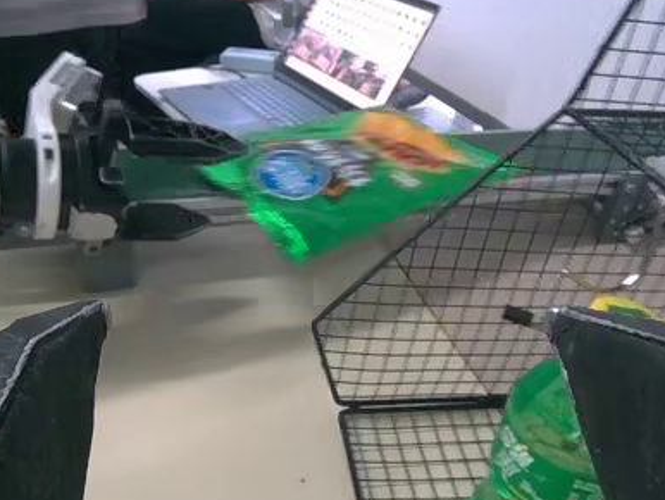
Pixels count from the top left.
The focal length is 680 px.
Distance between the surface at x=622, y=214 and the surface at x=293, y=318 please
32.9 centimeters
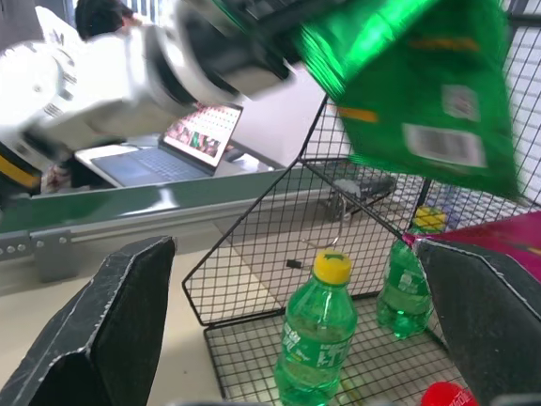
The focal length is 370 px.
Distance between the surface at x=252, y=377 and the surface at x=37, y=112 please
30.6 centimeters
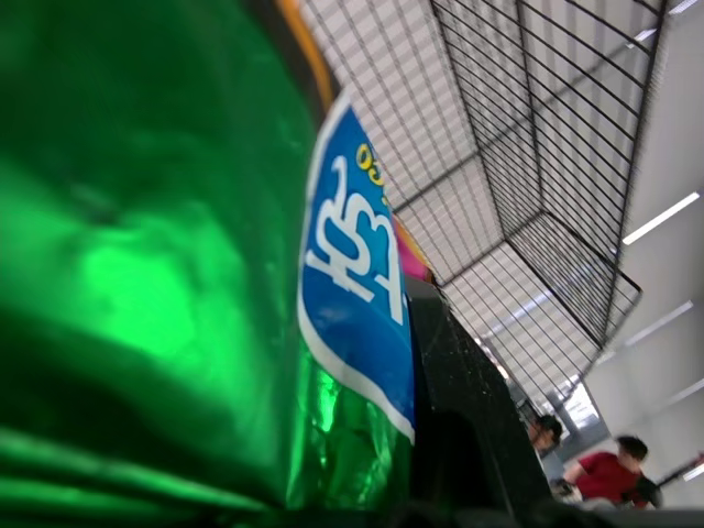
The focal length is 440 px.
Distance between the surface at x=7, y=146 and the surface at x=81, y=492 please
3.8 centimeters
